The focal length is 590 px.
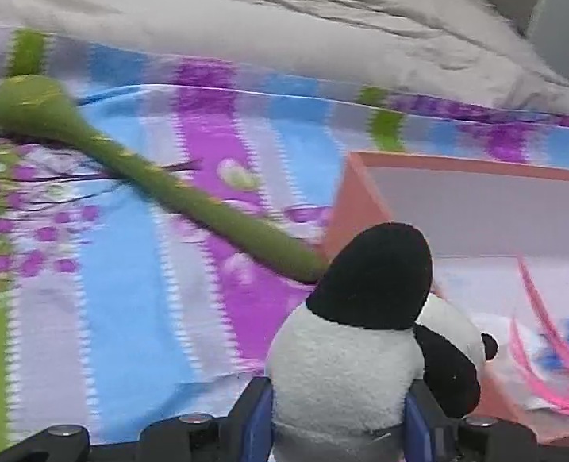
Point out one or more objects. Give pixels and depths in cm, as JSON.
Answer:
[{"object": "orange box", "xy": [497, 169], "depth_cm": 56.5}, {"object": "black-and-white panda plush", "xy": [350, 367], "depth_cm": 14.2}, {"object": "long green plush", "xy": [149, 169], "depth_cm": 58.8}]

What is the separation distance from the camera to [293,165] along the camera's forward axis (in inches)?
27.31

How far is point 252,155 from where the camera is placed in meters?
0.689

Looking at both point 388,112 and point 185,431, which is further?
point 388,112

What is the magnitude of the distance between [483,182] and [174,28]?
45.9 cm

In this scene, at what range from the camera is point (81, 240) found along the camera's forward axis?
20.55 inches

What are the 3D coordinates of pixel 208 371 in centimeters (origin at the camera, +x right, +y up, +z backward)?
(-5.7, -10.2, -42.6)

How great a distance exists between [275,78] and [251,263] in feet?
1.113

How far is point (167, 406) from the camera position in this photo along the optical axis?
0.389 m

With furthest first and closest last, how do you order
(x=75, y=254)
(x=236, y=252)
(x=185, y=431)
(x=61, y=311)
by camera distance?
(x=236, y=252) → (x=75, y=254) → (x=61, y=311) → (x=185, y=431)

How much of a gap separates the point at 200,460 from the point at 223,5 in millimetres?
827

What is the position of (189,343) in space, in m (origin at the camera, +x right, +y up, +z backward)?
(-0.075, -0.086, -0.452)

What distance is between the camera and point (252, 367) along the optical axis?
1.453 ft

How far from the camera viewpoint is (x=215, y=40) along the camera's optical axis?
0.777 m

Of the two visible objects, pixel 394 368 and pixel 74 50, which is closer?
pixel 394 368

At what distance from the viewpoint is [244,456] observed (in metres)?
0.102

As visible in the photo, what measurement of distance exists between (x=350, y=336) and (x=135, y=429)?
0.269 metres

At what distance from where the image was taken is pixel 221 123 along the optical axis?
2.387 feet
